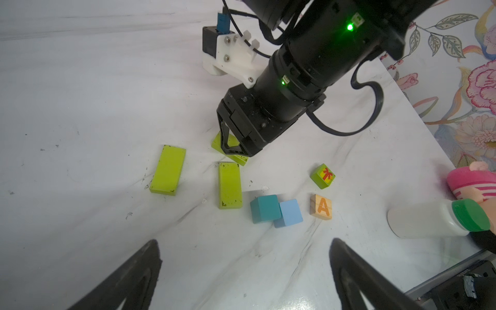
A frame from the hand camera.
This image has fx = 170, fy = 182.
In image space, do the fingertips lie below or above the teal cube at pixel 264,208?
Below.

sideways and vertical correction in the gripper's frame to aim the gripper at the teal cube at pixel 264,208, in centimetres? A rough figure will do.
Right by 3 cm, down by 8 cm.

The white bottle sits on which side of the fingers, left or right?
Right.

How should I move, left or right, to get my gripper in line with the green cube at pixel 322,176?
Right.

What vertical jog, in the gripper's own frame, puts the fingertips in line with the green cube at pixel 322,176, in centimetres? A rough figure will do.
Down by 8 cm.

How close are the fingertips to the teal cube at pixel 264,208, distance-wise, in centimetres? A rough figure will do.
14 cm.

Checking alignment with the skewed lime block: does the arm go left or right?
Left.

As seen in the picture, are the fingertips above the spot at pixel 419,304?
Yes.

